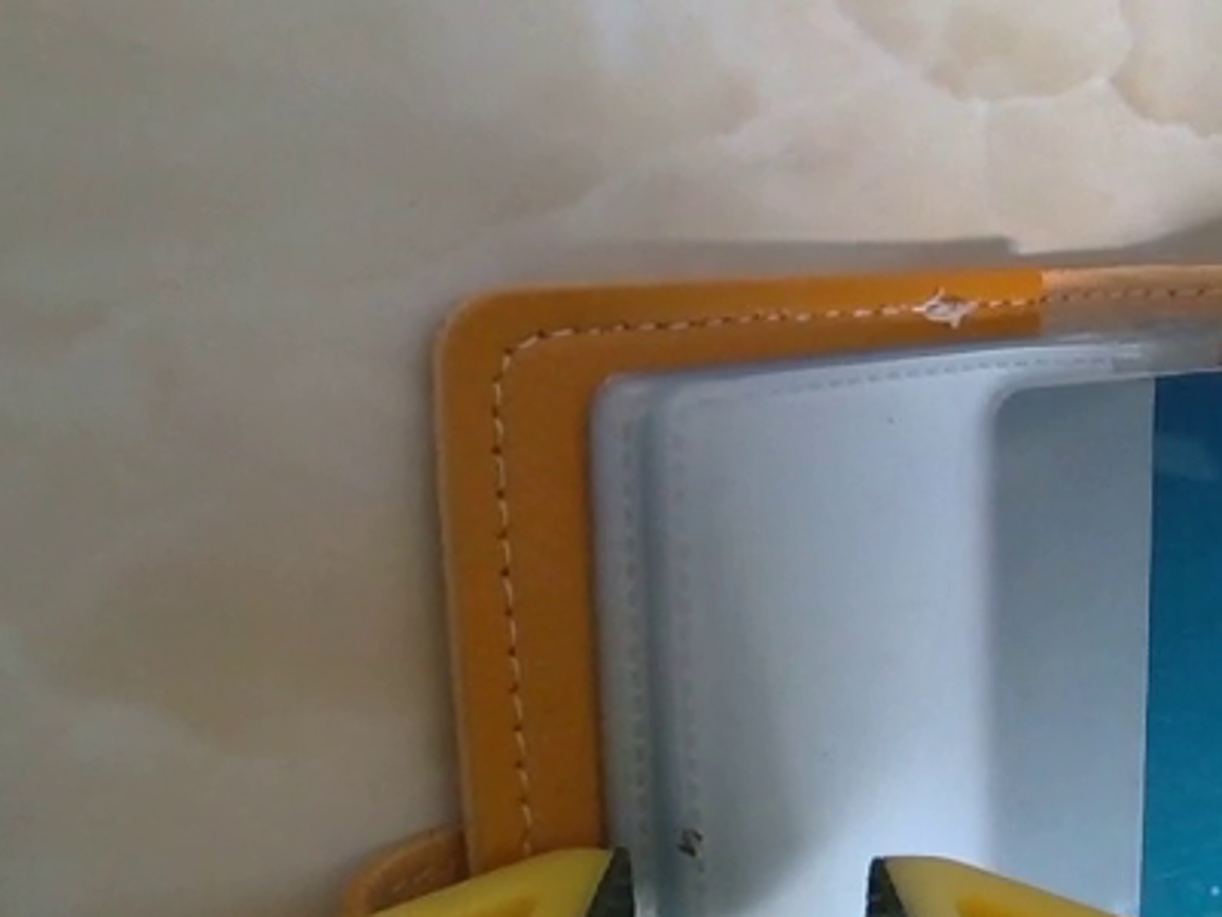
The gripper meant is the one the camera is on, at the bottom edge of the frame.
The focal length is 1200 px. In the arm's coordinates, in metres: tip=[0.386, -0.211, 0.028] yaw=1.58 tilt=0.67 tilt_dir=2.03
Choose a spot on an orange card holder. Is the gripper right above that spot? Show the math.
Orange card holder: pixel (516, 616)
Spot straight below the gripper: (715, 885)
Offset right in the image ~ -0.015 m
Offset up in the image ~ 0.024 m
Image right, in the arm's axes = (cos(yaw), sin(yaw)) = (cos(1.58), sin(1.58)) = (-0.009, 1.000)
Image up, in the arm's axes = (-sin(yaw), cos(yaw)) = (-1.000, -0.009)
Move = offset right * image right + offset up * image up = -0.015 * (-0.009, 1.000) + 0.024 * (-1.000, -0.009) = (-0.024, -0.015) m
Goal = tip + move = (0.386, -0.211) + (-0.024, -0.015) = (0.362, -0.226) m
Distance to move = sqrt((-0.024)**2 + (-0.015)**2) = 0.028 m
Lined up (within 0.02 m)? 0.028 >= 0.02, so no
